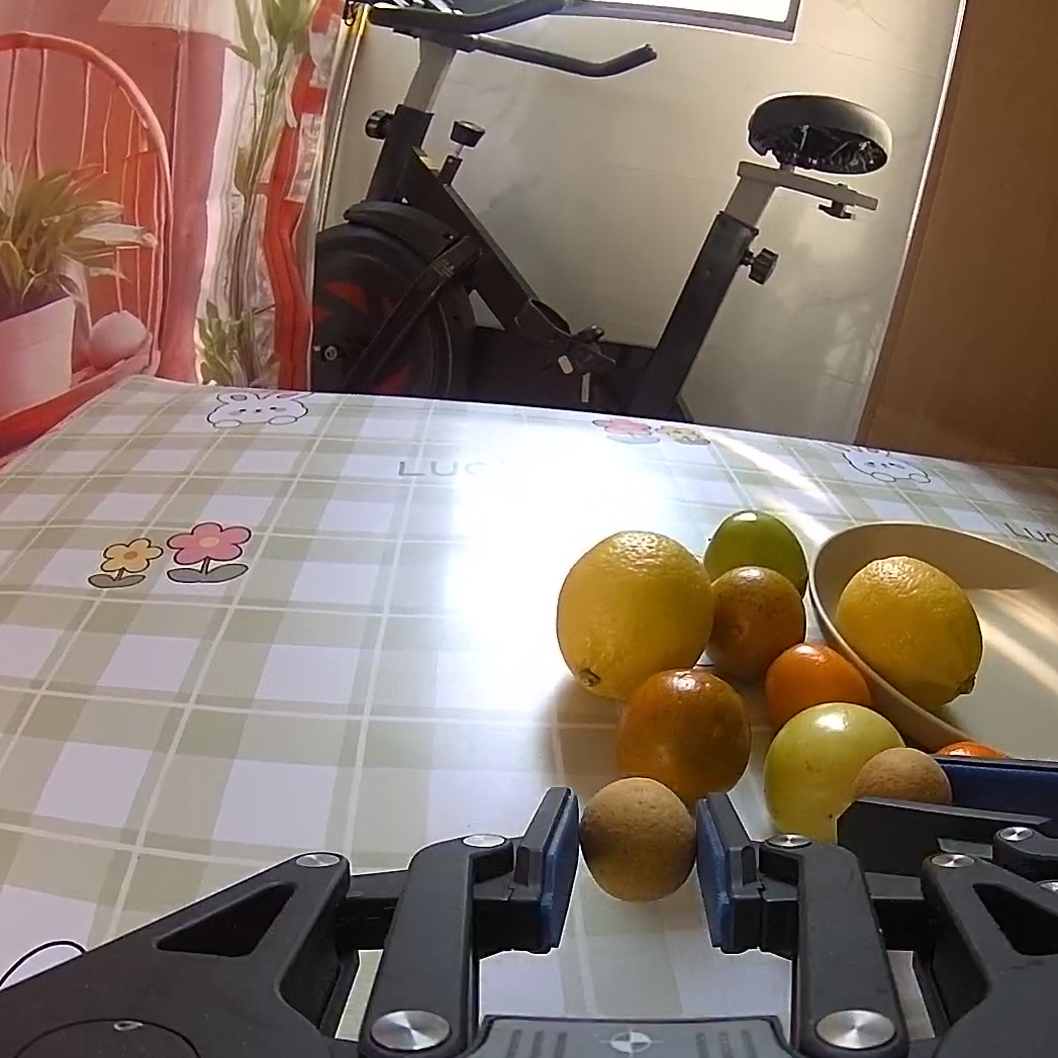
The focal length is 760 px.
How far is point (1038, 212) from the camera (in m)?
0.559
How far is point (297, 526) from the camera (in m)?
0.332
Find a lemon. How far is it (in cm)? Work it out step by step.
Location: (634, 605)
Endpoints: (559, 645), (706, 575)
Span in pixels = √((706 − 559)² + (645 − 575)²) = 163 px
Actual span ≈ 5.5 cm
Depth = focal length × actual span ÷ span in pixels = 760 × 5.5 ÷ 163 = 25.6 cm
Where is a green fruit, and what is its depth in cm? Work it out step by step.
Location: (751, 537)
Endpoints: (710, 541), (805, 557)
Span in pixels = √((805 − 710)² + (557 − 541)²) = 96 px
Actual span ≈ 4.2 cm
Depth = focal length × actual span ÷ span in pixels = 760 × 4.2 ÷ 96 = 33.2 cm
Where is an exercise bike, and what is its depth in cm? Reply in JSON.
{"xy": [397, 272], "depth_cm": 109.5}
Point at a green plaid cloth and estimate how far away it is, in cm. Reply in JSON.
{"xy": [78, 742], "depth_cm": 19.9}
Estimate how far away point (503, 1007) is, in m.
0.166
